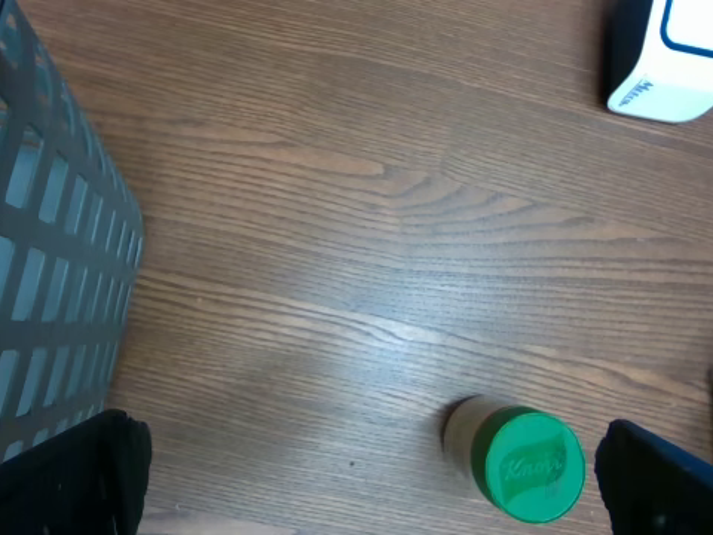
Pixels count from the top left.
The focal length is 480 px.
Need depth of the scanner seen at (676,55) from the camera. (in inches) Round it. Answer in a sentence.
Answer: Seen from the camera, the scanner seen at (676,55) lies at a depth of 14in.
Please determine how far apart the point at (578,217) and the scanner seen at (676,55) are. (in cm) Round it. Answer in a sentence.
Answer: The distance separating the point at (578,217) and the scanner seen at (676,55) is roughly 14cm.
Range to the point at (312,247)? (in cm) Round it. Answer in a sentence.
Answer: Along the camera's viewing axis, the point at (312,247) is 38cm out.
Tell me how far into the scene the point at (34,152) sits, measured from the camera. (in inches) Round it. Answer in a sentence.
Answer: In camera coordinates, the point at (34,152) has a depth of 6in.
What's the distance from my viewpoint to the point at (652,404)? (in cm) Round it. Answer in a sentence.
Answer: The z-distance from the camera to the point at (652,404) is 39cm.
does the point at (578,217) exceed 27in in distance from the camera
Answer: no
